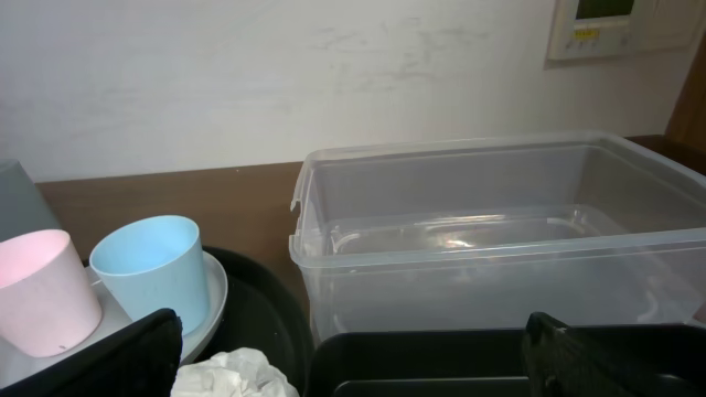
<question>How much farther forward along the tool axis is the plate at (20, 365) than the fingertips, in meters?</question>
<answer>Approximately 0.128 m</answer>
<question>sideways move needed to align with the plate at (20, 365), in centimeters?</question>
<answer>Left: 26.3 cm</answer>
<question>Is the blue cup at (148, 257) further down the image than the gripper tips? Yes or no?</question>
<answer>No</answer>
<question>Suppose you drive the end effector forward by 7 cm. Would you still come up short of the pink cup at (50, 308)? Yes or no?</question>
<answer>Yes</answer>
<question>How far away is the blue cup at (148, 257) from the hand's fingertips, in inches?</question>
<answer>Approximately 10.5 in</answer>
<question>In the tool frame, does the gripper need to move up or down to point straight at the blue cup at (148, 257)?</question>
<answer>Down</answer>
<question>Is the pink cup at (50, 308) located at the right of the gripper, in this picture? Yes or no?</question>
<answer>No</answer>
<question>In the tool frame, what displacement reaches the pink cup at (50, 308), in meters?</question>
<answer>Left: 0.229 m, down: 0.117 m, forward: 0.137 m</answer>
